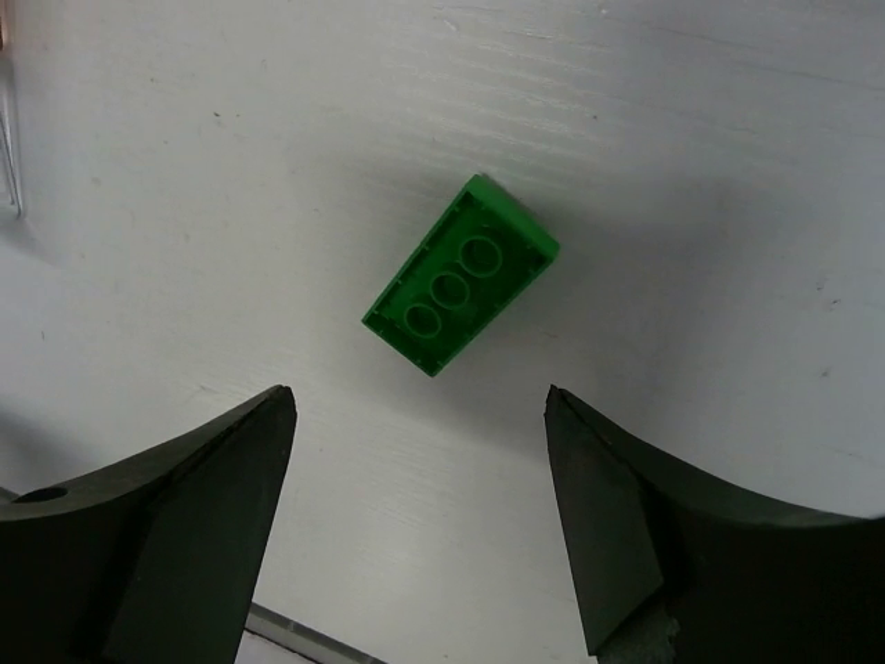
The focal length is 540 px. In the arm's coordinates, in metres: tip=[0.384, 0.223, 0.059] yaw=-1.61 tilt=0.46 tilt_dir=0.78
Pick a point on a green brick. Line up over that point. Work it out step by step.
Green brick: at (487, 249)
Going straight down, the gripper lands at: (459, 339)
Gap right in the image ~ 0.008 m
Gap up in the image ~ 0.032 m
Image right, in the arm's axes = (cos(yaw), sin(yaw)) = (cos(-1.61), sin(-1.61)) = (-0.039, -0.999)
Image up, in the arm's axes = (-sin(yaw), cos(yaw)) = (0.999, -0.039)
Move = gap right * image right + gap up * image up = 0.008 * (-0.039, -0.999) + 0.032 * (0.999, -0.039) = (0.032, -0.009) m
New position = tip + move = (0.384, 0.223) + (0.032, -0.009) = (0.416, 0.214) m
Length of the move = sqrt(0.032**2 + (-0.009)**2) = 0.033 m
Lined up before moving (within 0.02 m)? 0.033 >= 0.02, so no
